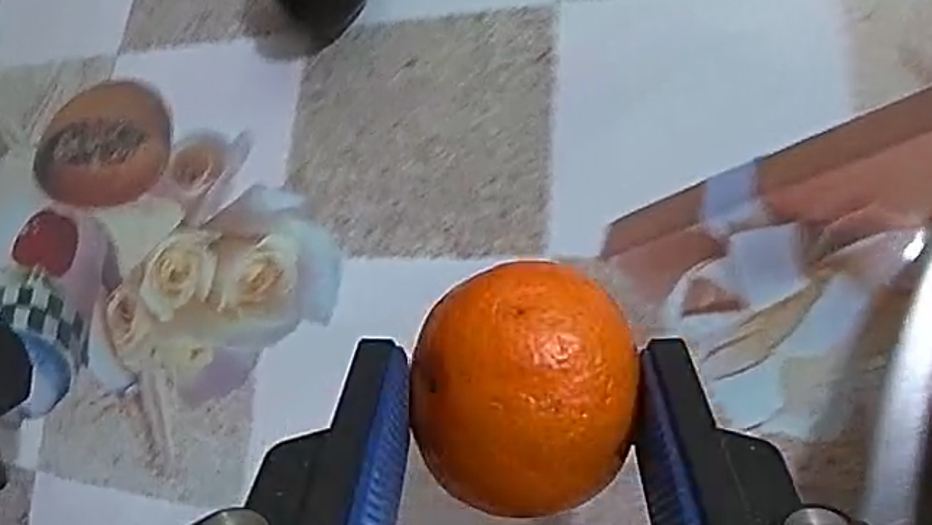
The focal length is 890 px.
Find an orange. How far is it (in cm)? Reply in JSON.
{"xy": [528, 355], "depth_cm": 11.1}
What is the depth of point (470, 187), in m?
0.199
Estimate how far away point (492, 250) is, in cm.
19.1
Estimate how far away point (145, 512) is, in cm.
18.7
